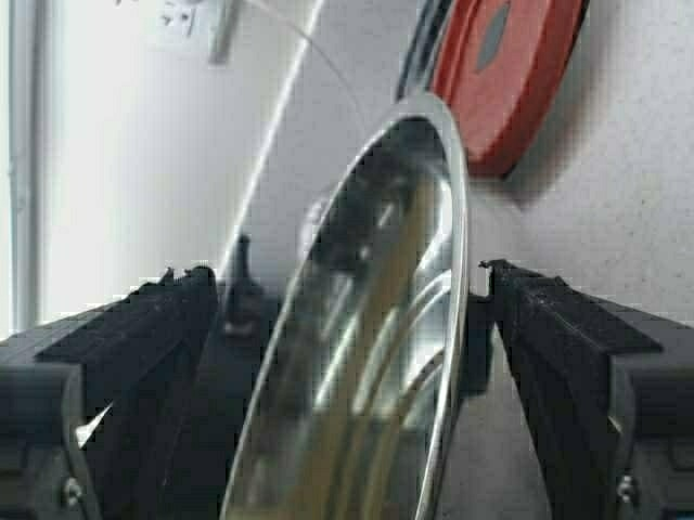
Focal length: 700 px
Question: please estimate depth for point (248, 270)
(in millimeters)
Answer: The depth is 659 mm.

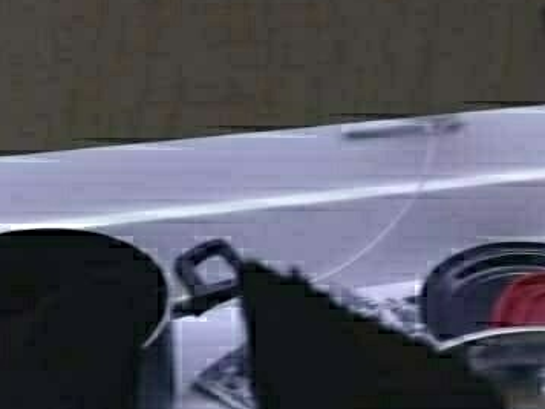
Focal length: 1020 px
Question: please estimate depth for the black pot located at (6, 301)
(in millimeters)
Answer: The depth is 782 mm.

